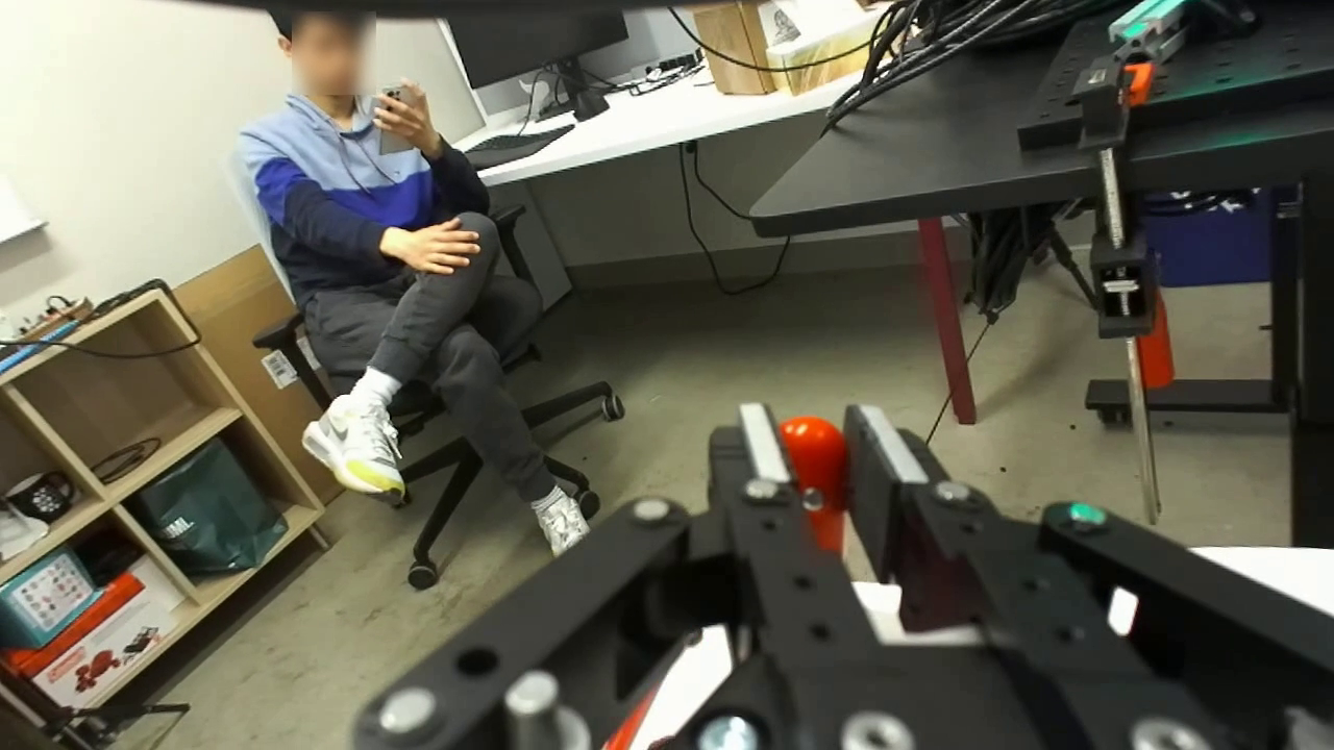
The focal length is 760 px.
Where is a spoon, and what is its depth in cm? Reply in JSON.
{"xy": [818, 459], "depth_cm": 16.0}
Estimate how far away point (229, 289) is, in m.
2.092
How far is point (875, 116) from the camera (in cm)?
58.7
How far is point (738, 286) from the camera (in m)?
2.754
